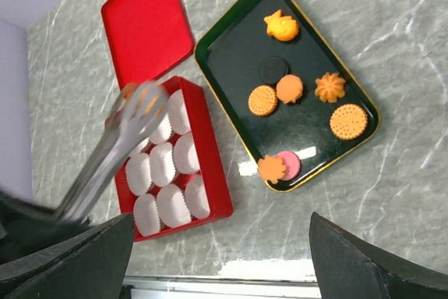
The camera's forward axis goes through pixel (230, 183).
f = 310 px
how far is the black disc from the camera along each axis (x right, y down, z forward)? give three numbers in cm.
6.9, -18.0, 47.8
